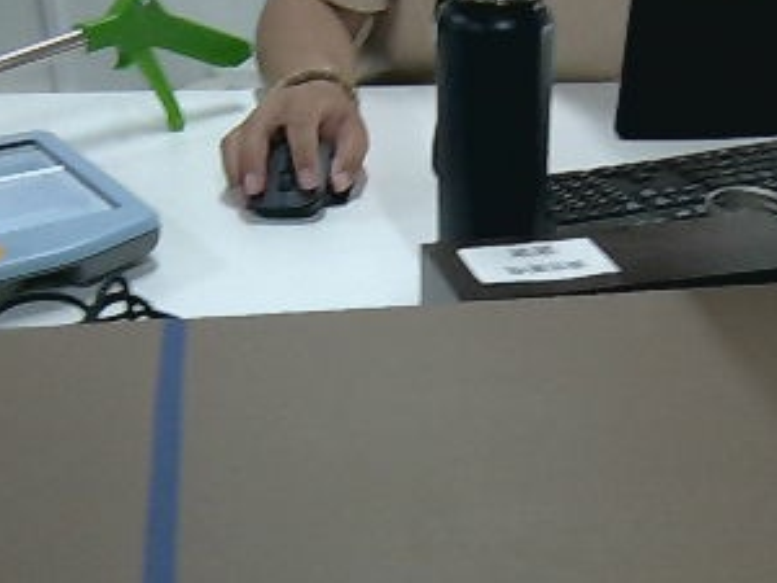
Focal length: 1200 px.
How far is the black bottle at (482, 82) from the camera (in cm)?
64.9
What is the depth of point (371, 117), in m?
1.004
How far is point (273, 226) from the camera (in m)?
0.832
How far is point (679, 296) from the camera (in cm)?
59.1
